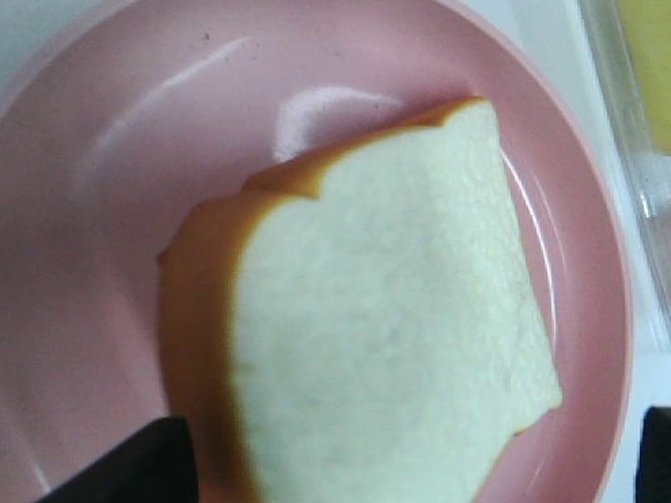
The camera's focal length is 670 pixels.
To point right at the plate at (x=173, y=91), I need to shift 6.1 cm to the left and 5.7 cm up.
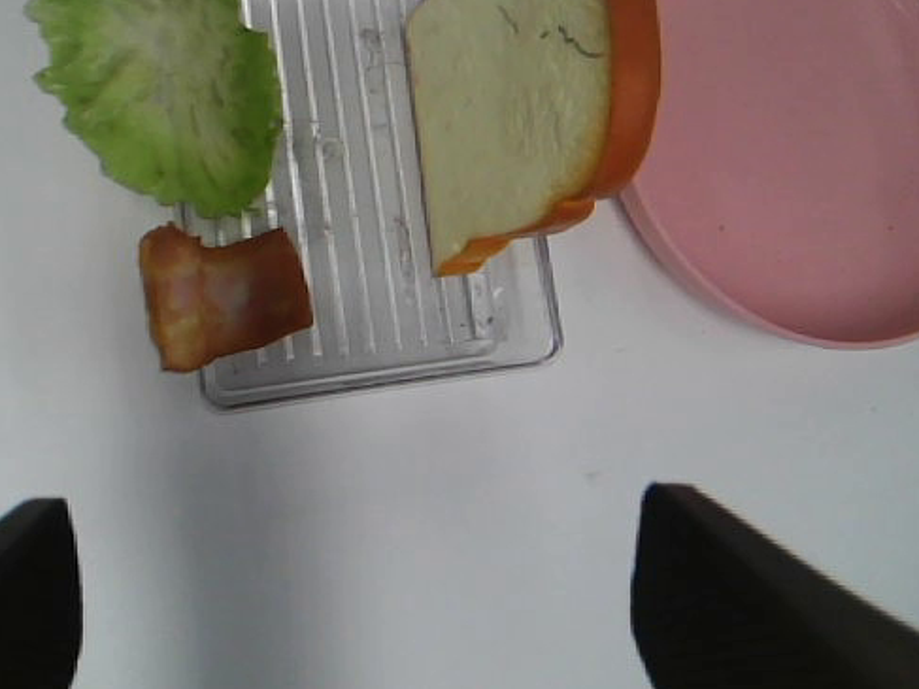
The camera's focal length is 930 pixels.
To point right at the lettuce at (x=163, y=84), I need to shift 6.1 cm to the left and 3.2 cm up.
